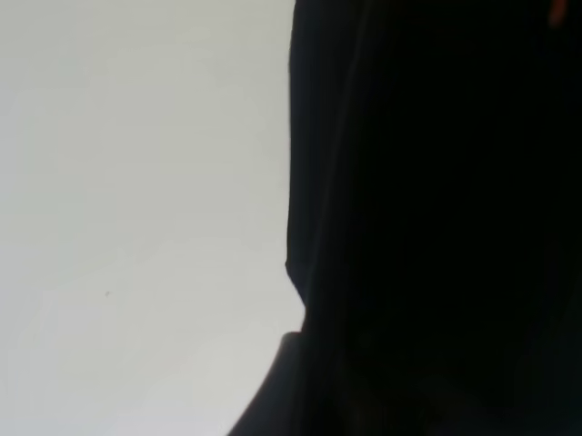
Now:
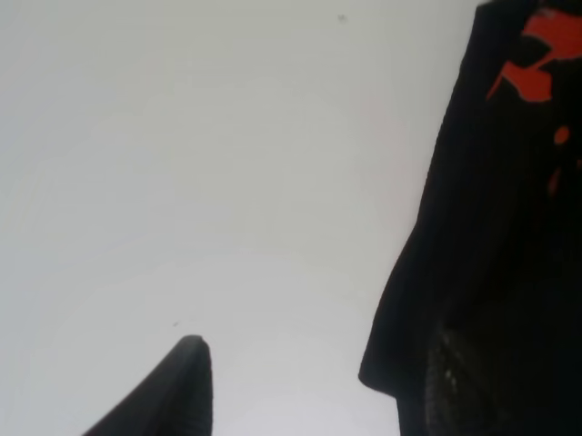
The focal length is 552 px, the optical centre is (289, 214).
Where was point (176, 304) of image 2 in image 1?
[122, 274]
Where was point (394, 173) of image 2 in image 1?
[264, 111]
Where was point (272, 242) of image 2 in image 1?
[183, 200]
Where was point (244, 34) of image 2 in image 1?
[109, 16]
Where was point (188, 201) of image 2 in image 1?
[106, 180]
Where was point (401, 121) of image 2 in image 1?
[258, 62]
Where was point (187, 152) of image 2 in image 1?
[93, 136]
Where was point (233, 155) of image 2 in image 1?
[131, 130]
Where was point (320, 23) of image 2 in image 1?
out of view
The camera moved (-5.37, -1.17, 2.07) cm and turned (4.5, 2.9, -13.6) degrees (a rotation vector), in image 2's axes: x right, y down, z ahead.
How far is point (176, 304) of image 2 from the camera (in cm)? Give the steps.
Same point in image 1: (122, 274)
Lens distortion: small
Corrected for the turn = (122, 274) rotated by (-4.5, -2.9, 13.6) degrees = (75, 274)
Disparity in x = 75 - 176 = -101 px
Pixels from centre = 75 - 289 = -214 px
Depth = (focal length * move right - pixels from centre * move ahead) / disparity = (552 * (-5.37) - (-214) * 2.07) / (-101) = (-2964.24 - (-442.98)) / (-101) = -2521.26 / (-101) = 25.0 cm
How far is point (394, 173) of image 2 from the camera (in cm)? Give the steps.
Same point in image 1: (264, 111)
Lens distortion: small
Corrected for the turn = (264, 111) rotated by (-4.5, -2.9, 13.6) degrees = (256, 148)
Disparity in x = 256 - 394 = -138 px
Pixels from centre = 256 - 289 = -33 px
Depth = (focal length * move right - pixels from centre * move ahead) / disparity = (552 * (-5.37) - (-33) * 2.07) / (-138) = (-2964.24 - (-68.31)) / (-138) = -2895.93 / (-138) = 21.0 cm
